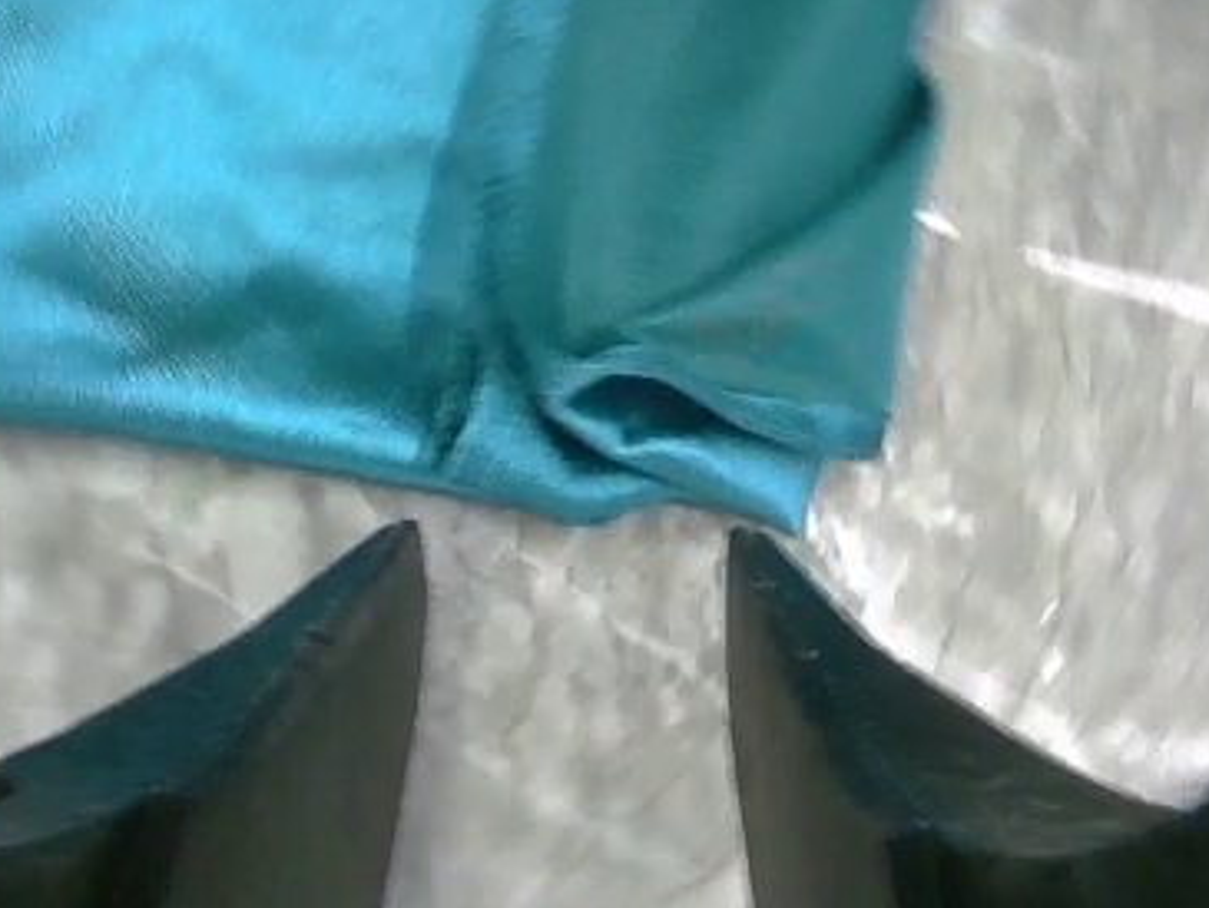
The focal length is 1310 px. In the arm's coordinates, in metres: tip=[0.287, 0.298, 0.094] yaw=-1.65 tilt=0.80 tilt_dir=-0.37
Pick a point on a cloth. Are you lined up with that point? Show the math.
Cloth: at (379, 67)
Where the gripper would land if lowered straight down: (468, 462)
Error right in the picture ≈ -0.013 m
Error up in the picture ≈ 0.064 m
Picture right, in the arm's axes = (cos(yaw), sin(yaw)) = (cos(-1.65), sin(-1.65)) = (-0.079, -0.997)
Picture up, in the arm's axes = (-sin(yaw), cos(yaw)) = (0.997, -0.079)
Move = error right × picture right + error up × picture up = -0.013 × (-0.079, -0.997) + 0.064 × (0.997, -0.079) = (0.065, 0.008) m
Target = tip + move = (0.287, 0.298) + (0.065, 0.008) = (0.352, 0.306) m
Distance to move = √(0.065² + 0.008²) = 0.065 m
Lined up (within 0.02 m)? 0.065 ≥ 0.02, so no
